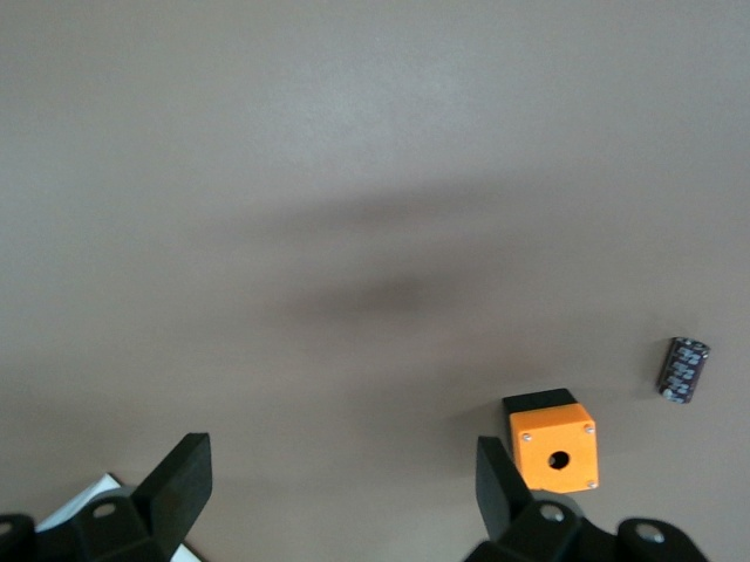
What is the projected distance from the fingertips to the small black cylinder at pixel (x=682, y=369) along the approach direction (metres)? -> 0.279 metres
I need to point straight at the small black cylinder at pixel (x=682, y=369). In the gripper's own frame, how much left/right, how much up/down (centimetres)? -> Right 31.9 centimetres, down 6.0 centimetres
